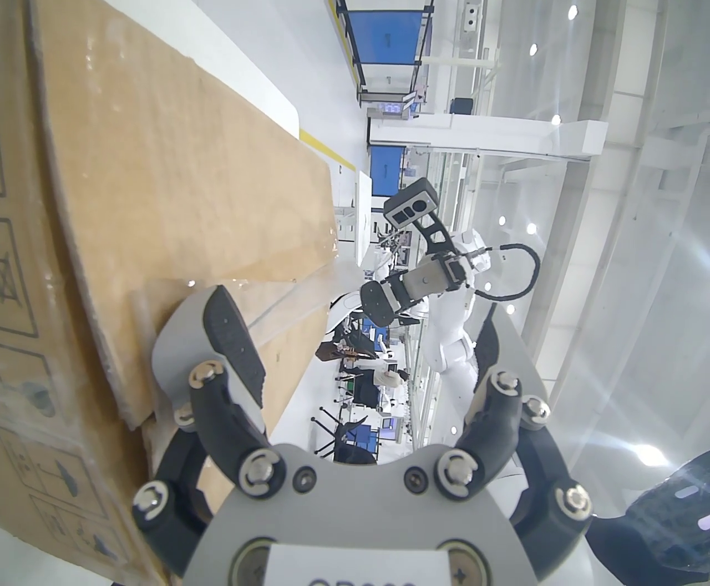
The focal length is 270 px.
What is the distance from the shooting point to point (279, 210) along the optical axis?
0.616 ft

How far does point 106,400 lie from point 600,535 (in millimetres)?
635

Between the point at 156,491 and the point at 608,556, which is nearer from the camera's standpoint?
the point at 156,491

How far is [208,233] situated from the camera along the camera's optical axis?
4.50 inches

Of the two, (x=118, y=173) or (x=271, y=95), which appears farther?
(x=271, y=95)

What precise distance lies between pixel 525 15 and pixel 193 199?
719.8 cm

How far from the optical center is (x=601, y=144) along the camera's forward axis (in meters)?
3.928

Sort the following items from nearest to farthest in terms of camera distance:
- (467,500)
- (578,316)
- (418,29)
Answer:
(467,500) < (418,29) < (578,316)

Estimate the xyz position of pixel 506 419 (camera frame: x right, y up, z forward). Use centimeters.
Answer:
(3.8, -3.3, 6.9)

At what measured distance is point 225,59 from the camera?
0.343m

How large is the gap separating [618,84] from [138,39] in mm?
6199

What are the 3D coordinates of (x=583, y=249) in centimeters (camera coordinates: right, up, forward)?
(370.2, 72.3, 428.0)

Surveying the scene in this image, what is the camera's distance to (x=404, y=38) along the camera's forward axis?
3.278 meters

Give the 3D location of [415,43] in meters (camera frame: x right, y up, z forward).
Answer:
(0.711, 3.360, 3.374)

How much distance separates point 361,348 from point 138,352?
10.117 feet

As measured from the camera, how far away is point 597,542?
0.351 meters

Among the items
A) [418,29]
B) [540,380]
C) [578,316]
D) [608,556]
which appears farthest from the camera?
[578,316]

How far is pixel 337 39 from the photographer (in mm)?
3118

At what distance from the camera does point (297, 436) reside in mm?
3199

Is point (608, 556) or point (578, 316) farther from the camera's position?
point (578, 316)

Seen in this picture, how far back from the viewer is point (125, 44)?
0.223ft

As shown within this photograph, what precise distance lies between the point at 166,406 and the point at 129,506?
3.9 centimetres

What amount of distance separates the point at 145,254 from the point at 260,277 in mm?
83
